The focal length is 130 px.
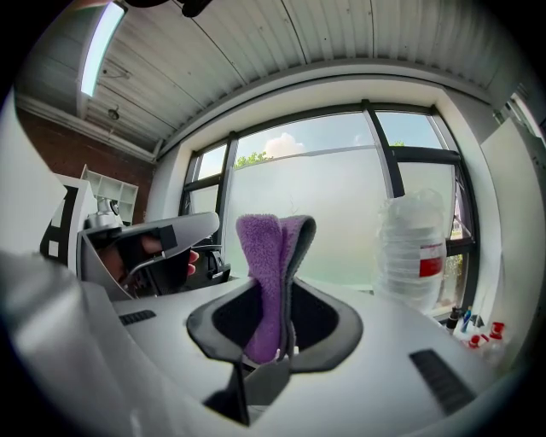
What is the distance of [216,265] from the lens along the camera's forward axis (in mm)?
599

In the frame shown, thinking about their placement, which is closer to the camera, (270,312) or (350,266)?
(270,312)

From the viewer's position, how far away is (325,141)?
41.88 inches

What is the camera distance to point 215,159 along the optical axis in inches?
65.78

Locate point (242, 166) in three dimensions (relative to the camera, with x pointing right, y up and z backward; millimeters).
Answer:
(-403, 578, -1417)

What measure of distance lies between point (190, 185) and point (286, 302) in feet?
7.028

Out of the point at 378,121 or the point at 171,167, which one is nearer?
the point at 378,121

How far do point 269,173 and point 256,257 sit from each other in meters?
1.247

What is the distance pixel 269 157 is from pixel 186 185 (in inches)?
55.42

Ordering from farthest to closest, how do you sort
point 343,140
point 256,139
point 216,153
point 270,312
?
point 216,153
point 256,139
point 343,140
point 270,312

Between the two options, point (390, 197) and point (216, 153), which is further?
point (216, 153)

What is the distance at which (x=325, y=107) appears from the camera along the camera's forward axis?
1073 millimetres

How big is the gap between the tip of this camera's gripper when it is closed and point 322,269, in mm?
975

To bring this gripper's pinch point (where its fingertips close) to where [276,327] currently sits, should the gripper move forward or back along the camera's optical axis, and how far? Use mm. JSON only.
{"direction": "back", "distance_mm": 20}

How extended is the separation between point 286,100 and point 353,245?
58.07 inches

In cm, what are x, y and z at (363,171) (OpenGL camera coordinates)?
(69.4, 35.2, -89.9)

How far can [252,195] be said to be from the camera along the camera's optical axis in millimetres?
1298

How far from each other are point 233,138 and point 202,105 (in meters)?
0.675

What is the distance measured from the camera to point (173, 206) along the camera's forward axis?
62.07 inches

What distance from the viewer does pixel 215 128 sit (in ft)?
4.607

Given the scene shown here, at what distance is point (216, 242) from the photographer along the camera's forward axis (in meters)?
1.289

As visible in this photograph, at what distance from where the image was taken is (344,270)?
86.9 centimetres

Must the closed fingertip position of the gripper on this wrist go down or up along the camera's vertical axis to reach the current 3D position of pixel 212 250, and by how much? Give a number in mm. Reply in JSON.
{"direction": "down", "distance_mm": 132}

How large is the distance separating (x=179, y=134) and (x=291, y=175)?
75.19 inches

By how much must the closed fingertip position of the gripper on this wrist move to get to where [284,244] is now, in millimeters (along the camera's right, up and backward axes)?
(13, 30, 8)

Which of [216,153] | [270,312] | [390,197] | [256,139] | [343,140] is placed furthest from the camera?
[216,153]

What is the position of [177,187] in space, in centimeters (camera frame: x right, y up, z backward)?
(-150.4, 42.3, -162.2)
